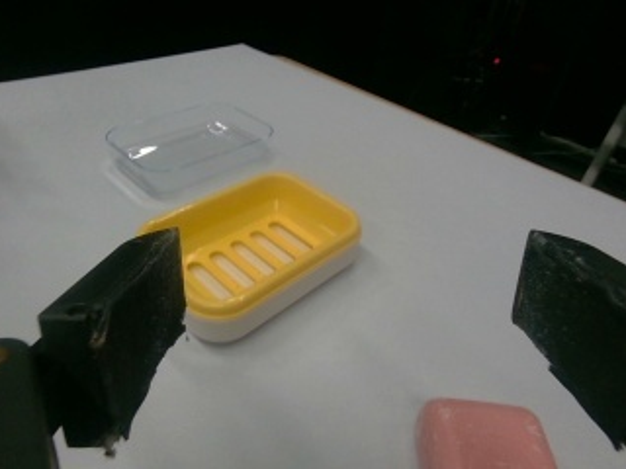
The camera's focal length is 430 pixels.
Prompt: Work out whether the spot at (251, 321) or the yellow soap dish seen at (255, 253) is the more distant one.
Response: The yellow soap dish seen at (255, 253) is more distant.

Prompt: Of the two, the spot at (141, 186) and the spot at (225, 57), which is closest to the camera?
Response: The spot at (141, 186).

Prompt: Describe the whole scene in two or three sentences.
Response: A yellow and white soap dish sits on a pale tabletop, with a clear, shallow container behind it and a pink, soap-like bar partly in view at the bottom. Dark gripper fingers reach in from the left and right edges. The background beyond the table is very dark.

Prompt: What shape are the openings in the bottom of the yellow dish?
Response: Long, narrow slots

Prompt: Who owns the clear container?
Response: I can't tell from the photo who owns it.

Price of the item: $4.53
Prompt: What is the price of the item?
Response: The item's price is $4.53.

